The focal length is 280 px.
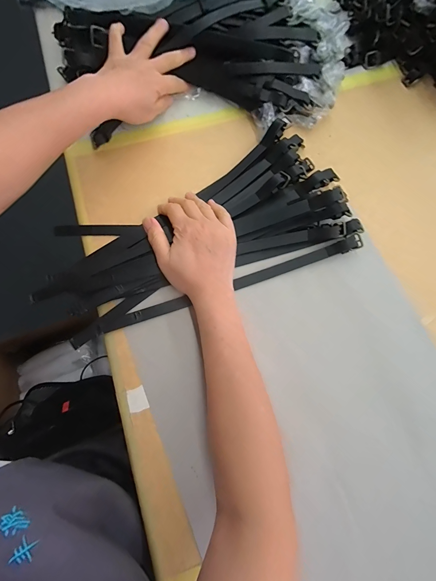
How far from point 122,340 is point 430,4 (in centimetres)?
65.7

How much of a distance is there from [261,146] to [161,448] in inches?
16.73

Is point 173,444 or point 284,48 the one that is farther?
point 284,48

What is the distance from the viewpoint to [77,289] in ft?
1.153

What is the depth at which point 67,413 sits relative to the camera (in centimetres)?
59.0

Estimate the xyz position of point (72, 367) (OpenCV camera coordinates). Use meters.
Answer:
(-0.359, 0.189, 0.697)

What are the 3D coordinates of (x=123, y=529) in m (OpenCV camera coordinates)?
(-0.101, 0.257, 0.303)

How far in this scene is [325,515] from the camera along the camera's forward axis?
0.343m

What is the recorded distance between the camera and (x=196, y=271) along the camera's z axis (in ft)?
1.105

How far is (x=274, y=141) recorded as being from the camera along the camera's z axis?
0.410 m

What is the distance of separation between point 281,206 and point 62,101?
0.281 metres

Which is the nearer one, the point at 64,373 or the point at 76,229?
the point at 76,229

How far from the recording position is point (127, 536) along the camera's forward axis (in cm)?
30.3

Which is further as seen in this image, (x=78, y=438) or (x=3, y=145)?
(x=78, y=438)

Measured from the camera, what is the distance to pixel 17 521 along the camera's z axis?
19.9 centimetres

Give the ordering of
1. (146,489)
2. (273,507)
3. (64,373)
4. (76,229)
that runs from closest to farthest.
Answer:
(273,507)
(146,489)
(76,229)
(64,373)

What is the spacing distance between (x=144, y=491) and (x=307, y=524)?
198 mm

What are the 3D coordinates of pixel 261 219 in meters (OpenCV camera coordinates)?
(0.059, -0.095, 0.382)

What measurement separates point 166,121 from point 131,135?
0.059m

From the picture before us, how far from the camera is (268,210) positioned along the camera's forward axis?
382 mm

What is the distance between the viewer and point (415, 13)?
430 millimetres

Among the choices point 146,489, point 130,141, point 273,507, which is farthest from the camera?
point 130,141

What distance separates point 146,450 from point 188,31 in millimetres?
574
